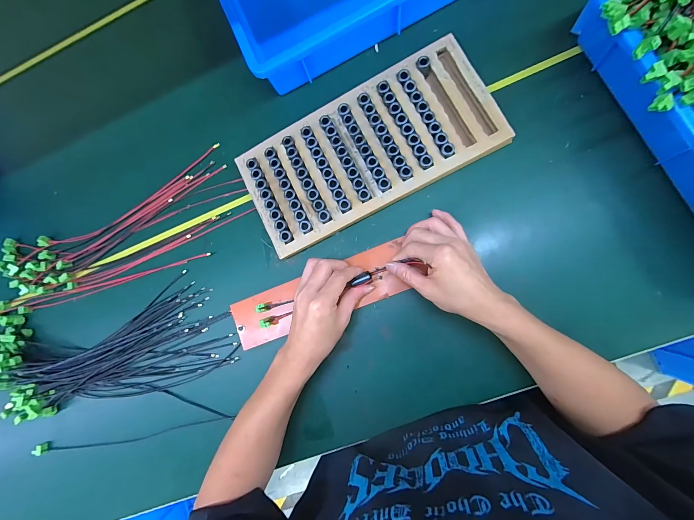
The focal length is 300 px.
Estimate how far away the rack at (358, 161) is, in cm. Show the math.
Edges: (254, 205), (484, 85)
Physical span ≈ 38.1 cm
Span in the image = √((484 - 254)² + (205 - 85)²) = 259 px
Depth = focal length · physical span / span in the image = 300 · 38.1 / 259 = 44.1 cm
